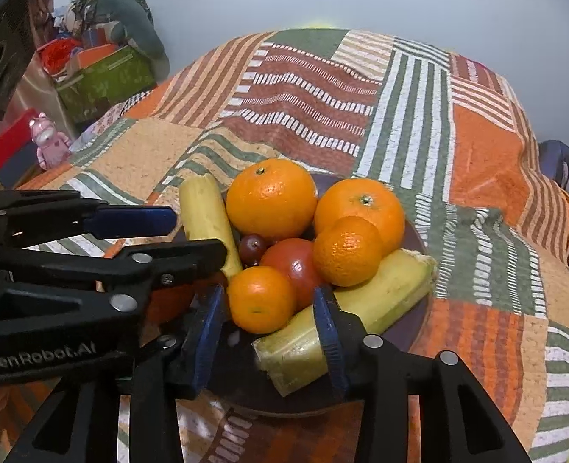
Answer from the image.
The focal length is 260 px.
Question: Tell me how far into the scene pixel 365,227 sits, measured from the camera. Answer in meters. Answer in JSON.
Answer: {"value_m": 0.127}

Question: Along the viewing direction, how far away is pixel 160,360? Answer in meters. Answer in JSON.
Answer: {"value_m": 0.063}

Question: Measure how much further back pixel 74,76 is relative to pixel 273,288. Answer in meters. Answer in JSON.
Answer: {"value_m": 0.687}

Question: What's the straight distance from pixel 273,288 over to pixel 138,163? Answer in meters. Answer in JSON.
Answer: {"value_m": 0.258}

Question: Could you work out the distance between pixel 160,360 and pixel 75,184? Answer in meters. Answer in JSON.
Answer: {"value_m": 0.287}

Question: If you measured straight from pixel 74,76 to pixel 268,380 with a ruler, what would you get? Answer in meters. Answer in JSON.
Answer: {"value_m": 1.497}

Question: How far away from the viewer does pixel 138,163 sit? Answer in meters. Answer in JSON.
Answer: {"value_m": 0.278}

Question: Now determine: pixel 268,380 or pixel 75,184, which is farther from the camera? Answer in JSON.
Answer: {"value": "pixel 75,184"}

